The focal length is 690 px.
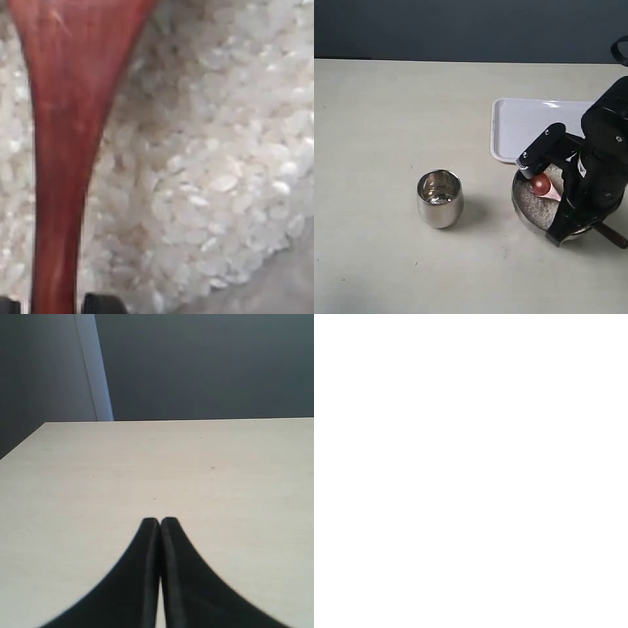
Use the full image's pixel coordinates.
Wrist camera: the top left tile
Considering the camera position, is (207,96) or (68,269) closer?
(68,269)

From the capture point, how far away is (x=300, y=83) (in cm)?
14.3

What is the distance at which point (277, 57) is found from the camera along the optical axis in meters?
0.14

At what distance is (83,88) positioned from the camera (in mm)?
96

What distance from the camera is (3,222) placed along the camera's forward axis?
13.4 cm

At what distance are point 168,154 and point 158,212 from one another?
12 mm

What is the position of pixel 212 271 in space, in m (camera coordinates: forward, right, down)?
(0.148, 0.012, 0.024)

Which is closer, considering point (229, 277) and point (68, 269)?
point (68, 269)

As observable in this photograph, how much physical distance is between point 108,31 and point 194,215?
5.8 centimetres

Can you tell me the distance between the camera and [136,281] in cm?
14.4

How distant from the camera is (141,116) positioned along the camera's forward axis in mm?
142

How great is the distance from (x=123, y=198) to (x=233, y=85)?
0.03 meters

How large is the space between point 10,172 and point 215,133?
0.140 feet

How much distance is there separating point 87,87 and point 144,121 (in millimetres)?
47

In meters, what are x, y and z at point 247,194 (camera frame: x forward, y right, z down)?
(0.145, 0.018, 0.008)

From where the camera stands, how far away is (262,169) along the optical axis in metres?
0.14

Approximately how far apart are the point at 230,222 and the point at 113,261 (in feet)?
0.08

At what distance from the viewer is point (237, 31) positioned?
140 mm

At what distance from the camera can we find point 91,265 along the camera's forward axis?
14.1 centimetres

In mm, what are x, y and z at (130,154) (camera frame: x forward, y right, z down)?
(141, -5, -1)
